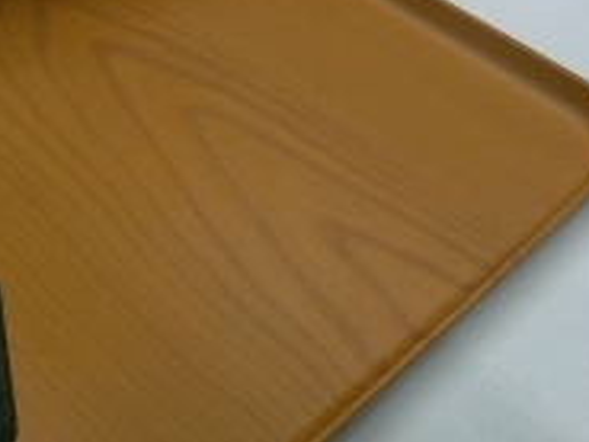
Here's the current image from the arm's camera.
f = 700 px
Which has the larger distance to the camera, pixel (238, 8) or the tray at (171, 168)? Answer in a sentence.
Of pixel (238, 8) and the tray at (171, 168), the one sitting further away is pixel (238, 8).

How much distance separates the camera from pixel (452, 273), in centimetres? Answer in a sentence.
The distance between the camera and pixel (452, 273) comes out to 23.7 cm.

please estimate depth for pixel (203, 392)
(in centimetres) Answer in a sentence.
Relative to the camera, pixel (203, 392) sits at a depth of 20.9 cm.

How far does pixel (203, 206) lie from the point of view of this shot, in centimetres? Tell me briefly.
In camera coordinates, pixel (203, 206) has a depth of 25.6 cm.

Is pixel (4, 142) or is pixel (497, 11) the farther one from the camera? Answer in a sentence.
Of pixel (4, 142) and pixel (497, 11), the camera is farther from pixel (497, 11).

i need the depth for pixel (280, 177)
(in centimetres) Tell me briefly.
From the lens, pixel (280, 177) is about 26.5 cm away.

